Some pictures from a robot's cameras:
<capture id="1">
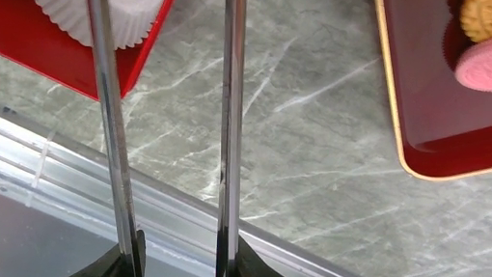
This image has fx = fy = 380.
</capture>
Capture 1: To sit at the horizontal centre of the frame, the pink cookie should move left.
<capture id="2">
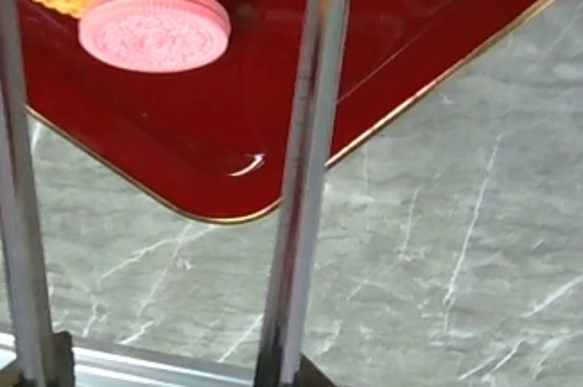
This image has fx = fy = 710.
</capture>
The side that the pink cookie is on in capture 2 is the left.
